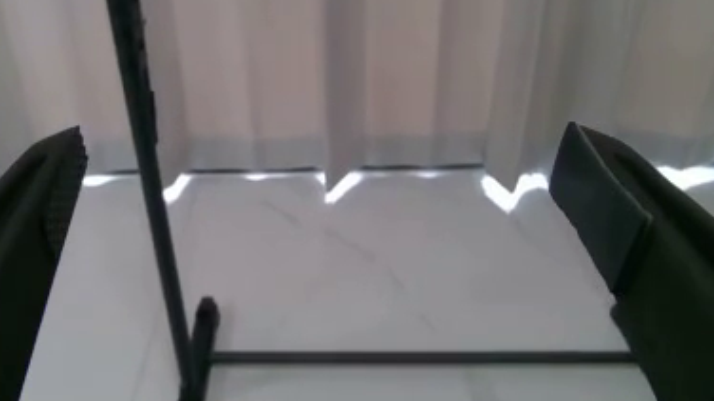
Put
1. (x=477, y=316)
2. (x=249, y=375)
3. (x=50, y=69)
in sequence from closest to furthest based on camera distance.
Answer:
(x=249, y=375) → (x=477, y=316) → (x=50, y=69)

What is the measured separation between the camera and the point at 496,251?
4.176ft

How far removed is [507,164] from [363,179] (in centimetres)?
32.3

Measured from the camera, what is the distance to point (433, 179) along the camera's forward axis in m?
1.471

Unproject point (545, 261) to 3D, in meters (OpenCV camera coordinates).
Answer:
(0.359, 0.115, 1.257)

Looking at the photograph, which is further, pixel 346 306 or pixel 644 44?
pixel 644 44

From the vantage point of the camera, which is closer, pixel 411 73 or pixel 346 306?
pixel 346 306

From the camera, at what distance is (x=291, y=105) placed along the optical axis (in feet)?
4.516

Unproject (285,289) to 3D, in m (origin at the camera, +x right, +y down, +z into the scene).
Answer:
(-0.135, 0.167, 1.162)

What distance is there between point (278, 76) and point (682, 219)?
1.212 metres

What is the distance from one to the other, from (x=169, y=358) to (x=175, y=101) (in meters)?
0.592

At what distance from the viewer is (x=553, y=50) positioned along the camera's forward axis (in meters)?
1.316

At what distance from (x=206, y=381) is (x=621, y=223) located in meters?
0.885

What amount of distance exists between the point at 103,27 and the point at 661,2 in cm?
112.9

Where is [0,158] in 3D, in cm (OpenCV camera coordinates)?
(-83.0, -9.5, 133.7)

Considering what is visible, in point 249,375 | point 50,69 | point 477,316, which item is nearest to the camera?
point 249,375

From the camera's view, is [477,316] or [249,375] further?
[477,316]

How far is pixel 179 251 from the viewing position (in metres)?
1.237

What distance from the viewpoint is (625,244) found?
18.9cm

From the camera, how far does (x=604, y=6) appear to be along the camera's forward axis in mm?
1261

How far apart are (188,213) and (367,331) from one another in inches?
19.92

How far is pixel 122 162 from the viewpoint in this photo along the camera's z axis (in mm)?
1406

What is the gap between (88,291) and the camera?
1122 millimetres
